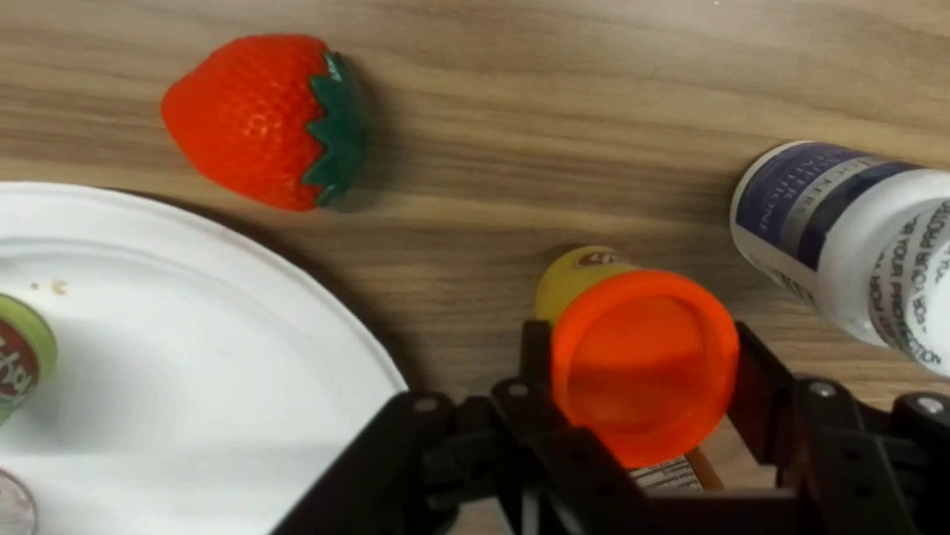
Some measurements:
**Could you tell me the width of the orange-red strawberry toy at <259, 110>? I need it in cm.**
Roughly 4.4 centimeters.

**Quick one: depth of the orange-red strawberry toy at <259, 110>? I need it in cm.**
Roughly 14.0 centimeters.

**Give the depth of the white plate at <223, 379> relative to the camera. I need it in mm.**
Roughly 206 millimeters.

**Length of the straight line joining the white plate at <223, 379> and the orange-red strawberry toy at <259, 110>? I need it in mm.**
Roughly 108 millimeters.

